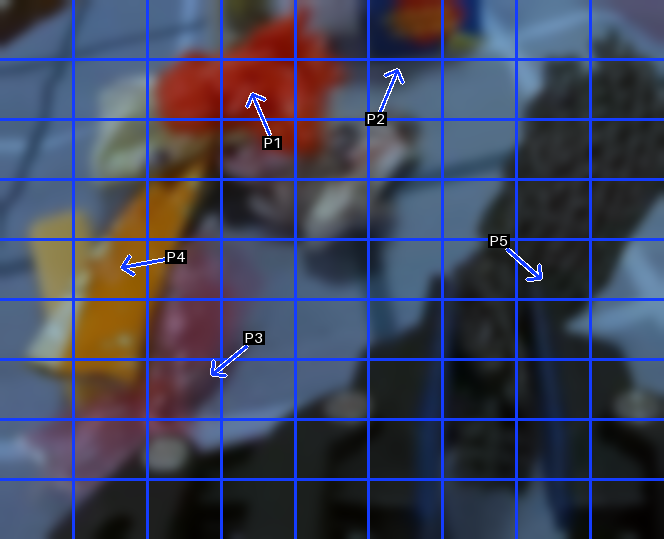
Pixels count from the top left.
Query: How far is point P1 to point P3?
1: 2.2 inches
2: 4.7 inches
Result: 2: 4.7 inches
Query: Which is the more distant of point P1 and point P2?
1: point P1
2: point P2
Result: 2: point P2
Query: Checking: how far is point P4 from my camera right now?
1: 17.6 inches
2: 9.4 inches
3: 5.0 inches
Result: 2: 9.4 inches
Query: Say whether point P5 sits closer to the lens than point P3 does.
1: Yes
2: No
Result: 1: Yes
